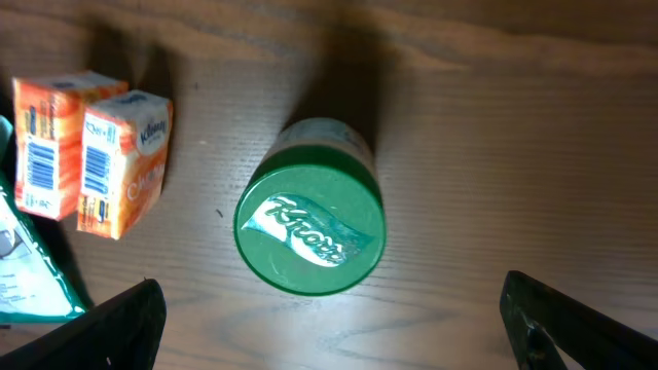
From the lens, the spot at (473, 48) is about 18.6 cm away.
The spot at (546, 315) lies at roughly 7.5 cm from the camera.
Looking at the spot at (417, 78) and the spot at (116, 138), the one further back is the spot at (417, 78).
Measured point to point, the spot at (209, 155) and the spot at (417, 78) are 13.9 cm apart.
The depth at the spot at (209, 155) is 21.9 cm.
The spot at (396, 110) has a depth from the camera of 20.2 cm.
The estimated depth of the spot at (246, 76) from the camera is 19.9 cm.
